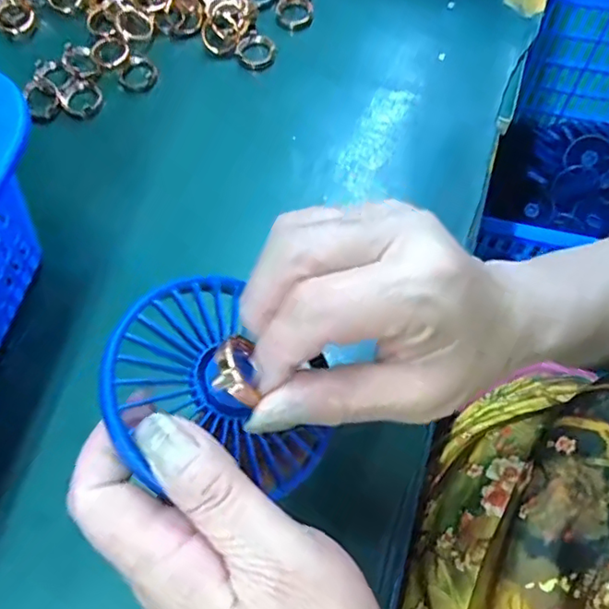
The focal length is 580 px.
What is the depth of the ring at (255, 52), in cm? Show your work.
Opposite edges: (234, 51), (276, 51)
Actual span ≈ 3.0 cm
Span in the image = 276 − 234 = 42 px
Depth = focal length × actual span ÷ span in the image = 580 × 3.0 ÷ 42 = 41.4 cm
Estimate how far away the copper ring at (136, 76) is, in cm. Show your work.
Opposite edges: (119, 75), (158, 75)
Actual span ≈ 2.8 cm
Span in the image = 158 − 119 = 39 px
Depth = focal length × actual span ÷ span in the image = 580 × 2.8 ÷ 39 = 41.6 cm
